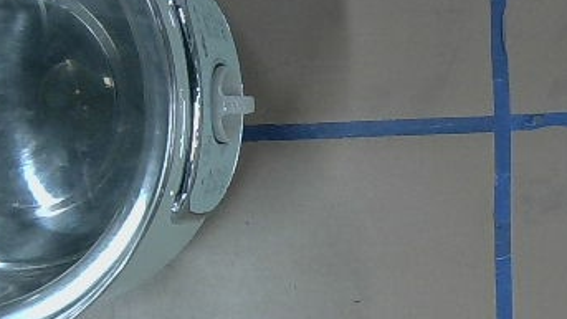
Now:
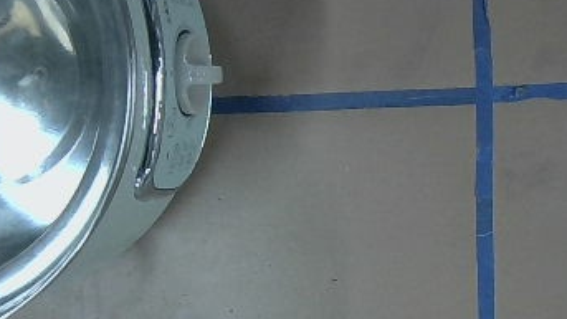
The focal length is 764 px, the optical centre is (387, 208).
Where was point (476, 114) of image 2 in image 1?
[495, 142]
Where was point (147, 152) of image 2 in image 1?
[184, 178]
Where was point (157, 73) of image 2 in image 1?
[195, 103]
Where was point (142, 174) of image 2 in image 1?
[179, 199]
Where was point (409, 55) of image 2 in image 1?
[430, 85]
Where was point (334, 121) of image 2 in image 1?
[358, 148]
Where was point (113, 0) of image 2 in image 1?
[156, 35]
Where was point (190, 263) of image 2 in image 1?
[219, 284]
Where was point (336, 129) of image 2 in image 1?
[360, 156]
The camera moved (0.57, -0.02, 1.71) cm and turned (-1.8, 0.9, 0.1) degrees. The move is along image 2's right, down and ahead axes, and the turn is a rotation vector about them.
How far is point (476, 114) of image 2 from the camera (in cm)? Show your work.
Match in image 1: (495, 142)
Lens distortion: small
Without the rotation = (495, 142) rotated by (1.8, -0.9, -0.1) degrees = (483, 118)
Shift in x = 483 - 476 = 7 px, too small to triangulate
Estimated depth ≈ 45.4 cm
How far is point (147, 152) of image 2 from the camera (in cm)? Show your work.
Match in image 1: (184, 178)
Lens distortion: small
Without the rotation = (184, 178) rotated by (1.8, -0.9, -0.1) degrees = (171, 154)
Shift in x = 171 - 147 = 24 px
Pixels from centre = 171 - 387 = -216 px
Depth = (focal length × move right - pixels from centre × move ahead) / shift = (764 × 0.57 - (-216) × 1.71) / 24 = (435.48 - (-369.36)) / 24 = 804.84 / 24 = 33.5 cm
